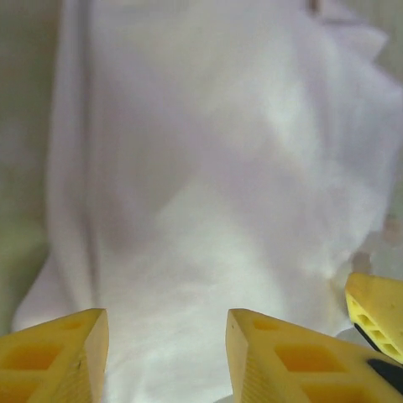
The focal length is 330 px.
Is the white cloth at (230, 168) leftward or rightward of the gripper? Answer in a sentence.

The white cloth at (230, 168) lies to the gripper's right.

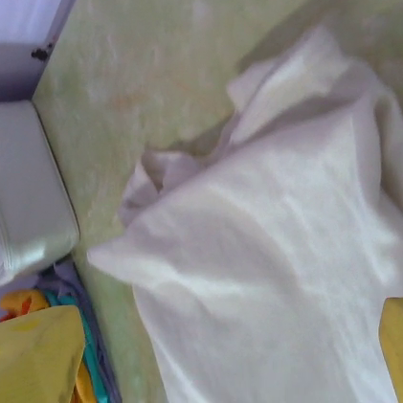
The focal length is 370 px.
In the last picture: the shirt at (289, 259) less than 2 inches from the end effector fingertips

No.

